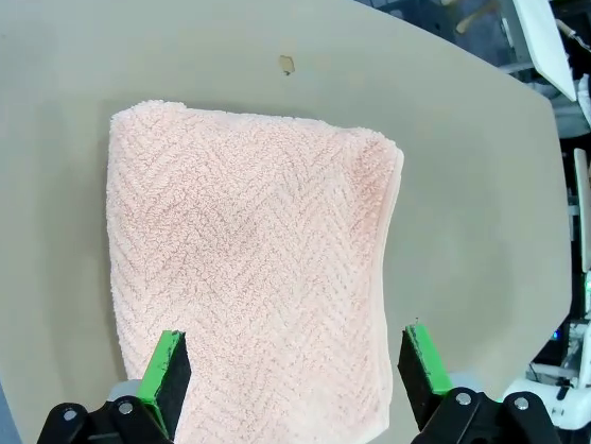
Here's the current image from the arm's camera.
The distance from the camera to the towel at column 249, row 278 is 26.3 centimeters.
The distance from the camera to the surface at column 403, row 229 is 40.3 centimeters.
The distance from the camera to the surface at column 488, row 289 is 53.0 centimeters.
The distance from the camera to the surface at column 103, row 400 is 21.5 centimeters.
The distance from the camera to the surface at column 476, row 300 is 50.5 centimeters.
